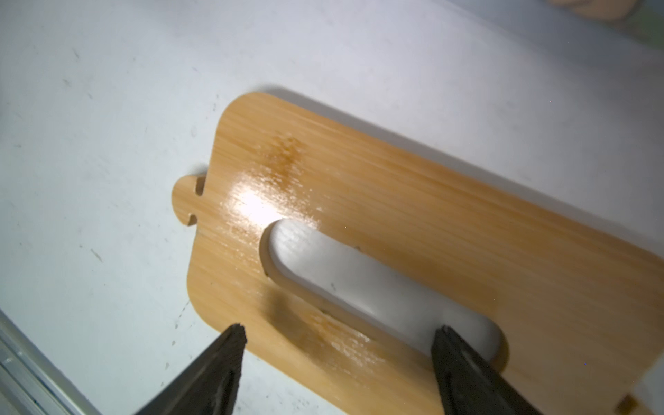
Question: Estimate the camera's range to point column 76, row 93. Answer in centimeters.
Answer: Roughly 13 cm

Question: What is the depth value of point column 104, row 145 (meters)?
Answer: Roughly 0.13 m

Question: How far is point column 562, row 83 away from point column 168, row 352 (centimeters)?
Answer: Roughly 22 cm

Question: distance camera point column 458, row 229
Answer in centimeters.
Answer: Roughly 8 cm

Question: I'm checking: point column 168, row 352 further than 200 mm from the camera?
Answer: No

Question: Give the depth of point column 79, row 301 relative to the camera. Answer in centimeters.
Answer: Roughly 16 cm

